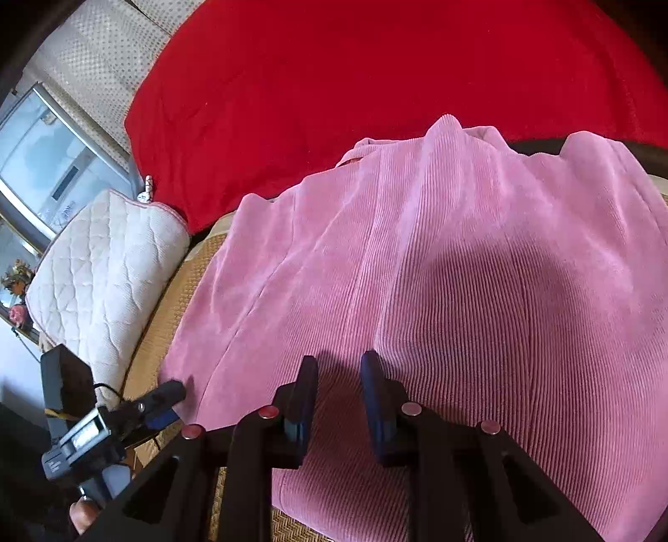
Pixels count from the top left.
Seen from the camera, of pixel (489,184) and pixel (126,329) the further one is pixel (126,329).
Of the two, pixel (122,255) and pixel (449,251), the farther is pixel (122,255).
Measured point to point, pixel (126,329) and pixel (122,255) are 16.5 cm apart.
The camera is separated from pixel (543,388) by 7.2 cm.
